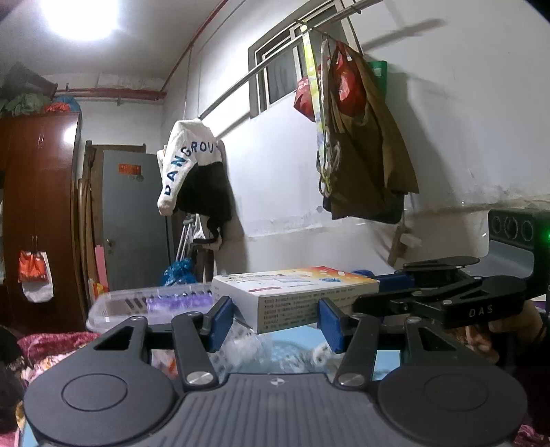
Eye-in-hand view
Distance from the spot at pixel (x=192, y=190) to the wall located at (x=441, y=137)? In cm, please. Number only. Write "missing" for anything that's not in the picture.
123.6
